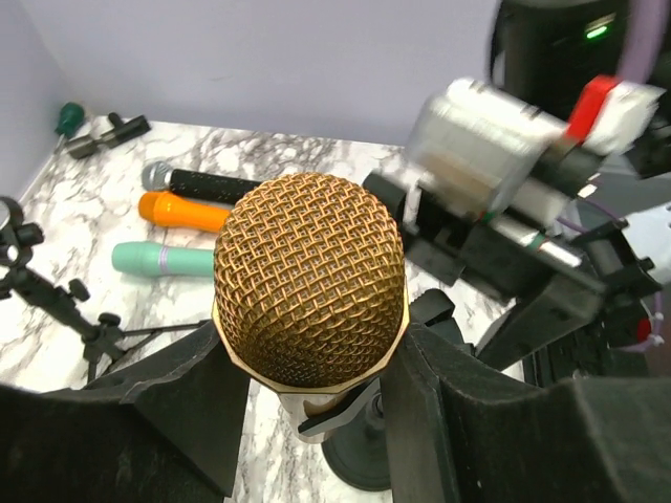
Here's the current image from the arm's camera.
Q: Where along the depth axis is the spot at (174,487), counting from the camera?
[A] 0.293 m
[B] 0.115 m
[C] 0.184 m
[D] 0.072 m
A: [D]
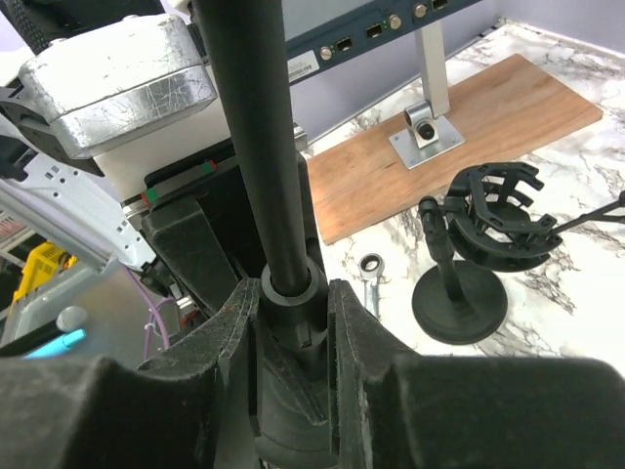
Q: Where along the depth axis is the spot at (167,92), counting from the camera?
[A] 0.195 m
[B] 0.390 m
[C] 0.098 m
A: [C]
